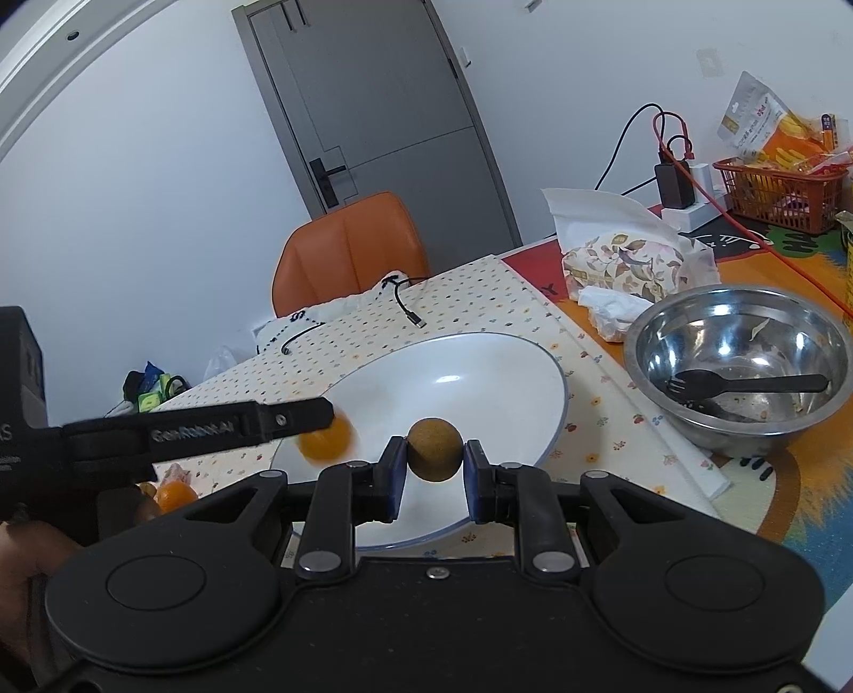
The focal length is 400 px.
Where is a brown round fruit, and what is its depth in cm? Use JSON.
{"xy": [433, 438], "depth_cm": 13.0}
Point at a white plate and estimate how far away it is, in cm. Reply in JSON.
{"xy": [499, 388], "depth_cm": 29.0}
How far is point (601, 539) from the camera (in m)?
0.07
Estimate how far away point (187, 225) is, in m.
1.57
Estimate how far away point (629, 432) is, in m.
0.22
